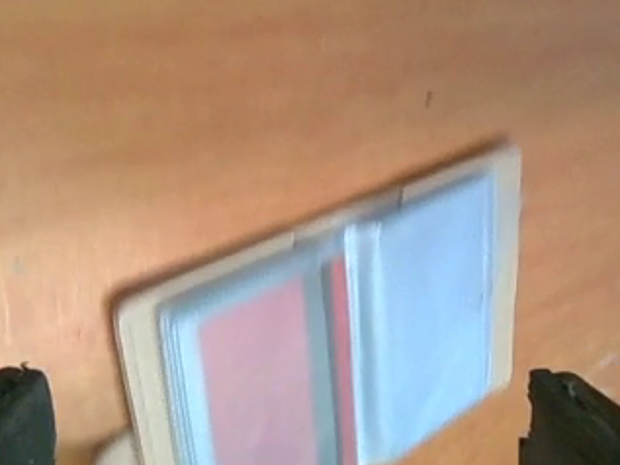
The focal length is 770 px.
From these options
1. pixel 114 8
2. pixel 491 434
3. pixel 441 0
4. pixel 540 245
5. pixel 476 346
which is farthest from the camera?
pixel 491 434

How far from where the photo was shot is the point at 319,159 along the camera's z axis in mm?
228

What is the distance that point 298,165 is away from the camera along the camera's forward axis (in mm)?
224

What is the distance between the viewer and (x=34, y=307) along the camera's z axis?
18.6cm

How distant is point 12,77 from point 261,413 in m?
0.125

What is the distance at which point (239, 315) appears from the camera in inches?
8.63

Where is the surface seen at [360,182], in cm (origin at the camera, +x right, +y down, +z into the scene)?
(1.6, -1.6, 24.2)

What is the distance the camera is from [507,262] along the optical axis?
29.6 cm

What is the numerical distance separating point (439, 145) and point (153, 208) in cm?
10.7

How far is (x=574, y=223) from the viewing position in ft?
1.085

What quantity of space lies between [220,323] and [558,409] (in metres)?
0.137

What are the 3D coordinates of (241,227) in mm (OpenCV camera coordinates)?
(-20, -2, 218)

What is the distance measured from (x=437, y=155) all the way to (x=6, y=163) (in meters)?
0.145

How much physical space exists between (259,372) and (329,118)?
0.078 metres

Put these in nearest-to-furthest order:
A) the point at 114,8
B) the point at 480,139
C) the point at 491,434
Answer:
1. the point at 114,8
2. the point at 480,139
3. the point at 491,434

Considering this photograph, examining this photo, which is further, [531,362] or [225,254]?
[531,362]

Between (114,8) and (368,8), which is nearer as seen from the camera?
(114,8)

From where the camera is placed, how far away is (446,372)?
0.290 meters

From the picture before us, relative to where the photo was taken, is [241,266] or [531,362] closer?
[241,266]

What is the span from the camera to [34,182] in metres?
0.175

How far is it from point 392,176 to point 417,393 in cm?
8.3

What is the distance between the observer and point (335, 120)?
0.227 m

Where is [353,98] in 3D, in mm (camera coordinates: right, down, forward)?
(13, -40, 228)
